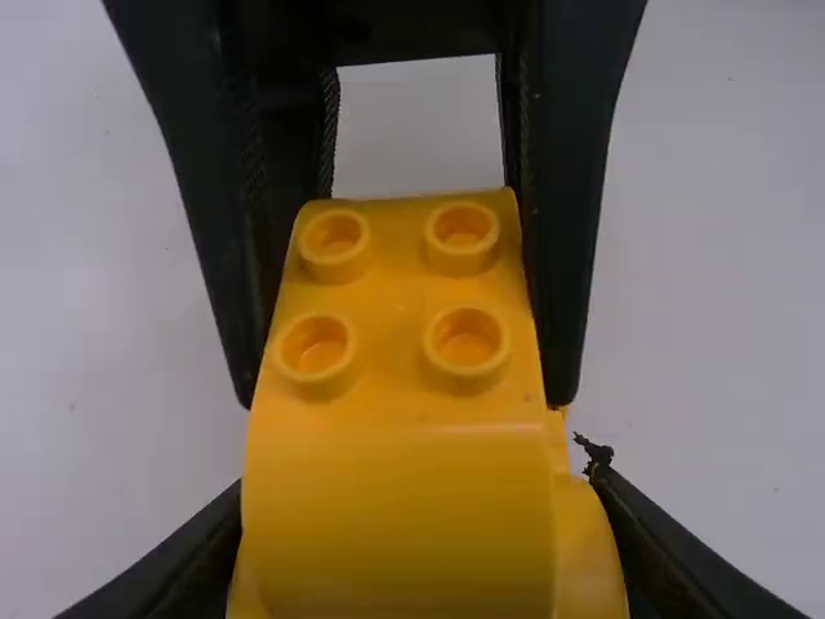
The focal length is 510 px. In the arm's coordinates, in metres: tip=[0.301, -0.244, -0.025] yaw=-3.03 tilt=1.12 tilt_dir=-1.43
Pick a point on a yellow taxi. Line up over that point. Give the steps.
Yellow taxi: at (393, 504)
Going straight down, the gripper lands at: (426, 497)
Gap right in the image ≈ -0.001 m
Gap up in the image ≈ -0.013 m
Image right, in the arm's axes = (cos(yaw), sin(yaw)) = (cos(-3.03), sin(-3.03)) = (-0.994, -0.111)
Image up, in the arm's axes = (-sin(yaw), cos(yaw)) = (0.111, -0.994)
Move = gap right × image right + gap up × image up = -0.001 × (-0.994, -0.111) + (-0.013) × (0.111, -0.994) = (0.000, 0.013) m
New position = tip + move = (0.301, -0.244) + (0.000, 0.013) = (0.301, -0.231) m
Length of the move = √(0.000² + 0.013²) = 0.013 m
Lined up already (within 0.02 m)? 0.013 < 0.02, so yes
